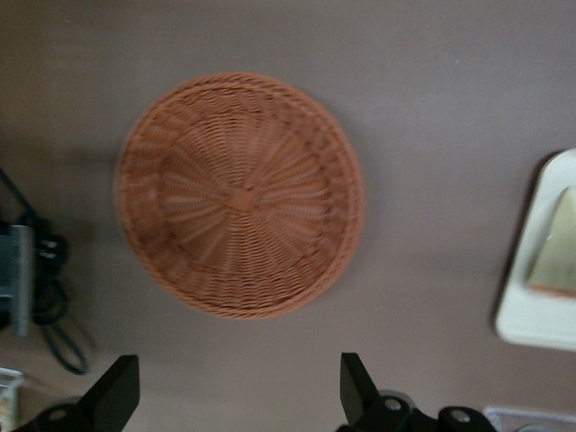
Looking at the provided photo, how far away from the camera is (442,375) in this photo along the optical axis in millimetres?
516

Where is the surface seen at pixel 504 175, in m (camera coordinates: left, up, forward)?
(-0.267, 0.057, 0.433)

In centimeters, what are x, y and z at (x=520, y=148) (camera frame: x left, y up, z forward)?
(-28.1, 8.8, 42.3)

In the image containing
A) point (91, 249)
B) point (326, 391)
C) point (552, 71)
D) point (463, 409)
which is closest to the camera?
point (463, 409)

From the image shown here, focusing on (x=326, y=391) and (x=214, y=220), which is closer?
(x=214, y=220)

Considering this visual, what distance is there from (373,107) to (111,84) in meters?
0.325

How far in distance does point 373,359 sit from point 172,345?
0.998ft

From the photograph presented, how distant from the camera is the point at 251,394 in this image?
0.545 meters

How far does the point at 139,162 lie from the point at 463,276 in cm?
44.3

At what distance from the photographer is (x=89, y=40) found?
41.9cm

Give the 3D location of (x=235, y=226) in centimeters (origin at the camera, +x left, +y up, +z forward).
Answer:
(7.2, -0.8, 46.0)

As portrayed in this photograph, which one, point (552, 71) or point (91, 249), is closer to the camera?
point (552, 71)

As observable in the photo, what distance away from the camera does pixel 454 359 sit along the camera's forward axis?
1.663 ft

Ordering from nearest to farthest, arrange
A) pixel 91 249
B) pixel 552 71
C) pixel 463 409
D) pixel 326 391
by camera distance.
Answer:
pixel 463 409, pixel 552 71, pixel 91 249, pixel 326 391

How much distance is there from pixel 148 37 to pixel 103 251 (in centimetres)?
29.1

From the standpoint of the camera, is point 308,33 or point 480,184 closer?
point 308,33

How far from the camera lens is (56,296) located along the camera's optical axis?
51.0 cm

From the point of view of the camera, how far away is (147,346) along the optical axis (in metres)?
0.534

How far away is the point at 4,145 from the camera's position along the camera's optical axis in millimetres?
460

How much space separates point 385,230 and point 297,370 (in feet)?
0.827

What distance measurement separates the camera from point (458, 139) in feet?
1.392

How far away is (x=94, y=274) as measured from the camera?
1.655 feet

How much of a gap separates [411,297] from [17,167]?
56.6 centimetres
